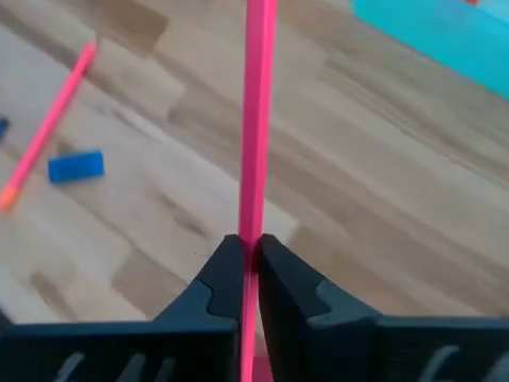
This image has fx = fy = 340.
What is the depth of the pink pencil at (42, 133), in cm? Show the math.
Actual size ≈ 17.4 cm
Opposite edges: (1, 209), (92, 44)
Apparent size = √((92 - 1)² + (209 - 44)²) = 188 px
Distance from the camera = focal length × actual size / apparent size = 340 × 17.4 / 188 = 31.5 cm
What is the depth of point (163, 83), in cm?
30.3
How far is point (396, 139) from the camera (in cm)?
26.3
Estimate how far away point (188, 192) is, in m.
0.286
